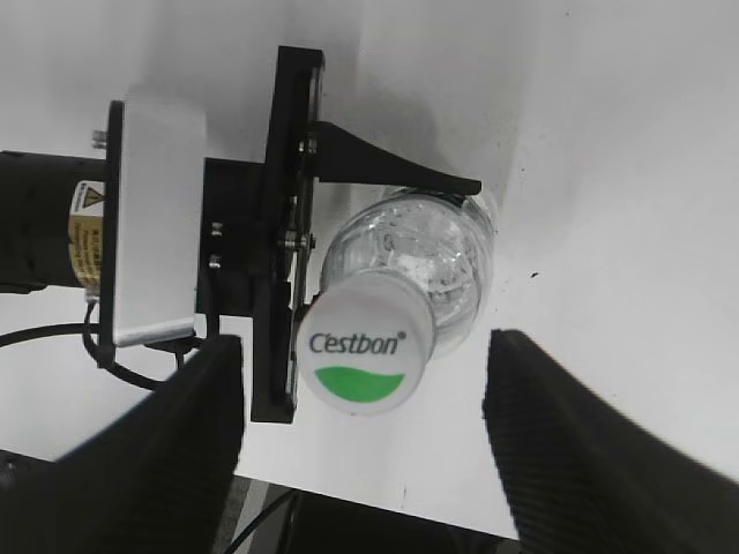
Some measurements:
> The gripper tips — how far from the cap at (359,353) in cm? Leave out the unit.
0.5
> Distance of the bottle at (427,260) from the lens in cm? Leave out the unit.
17.9
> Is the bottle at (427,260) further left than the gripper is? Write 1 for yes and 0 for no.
0
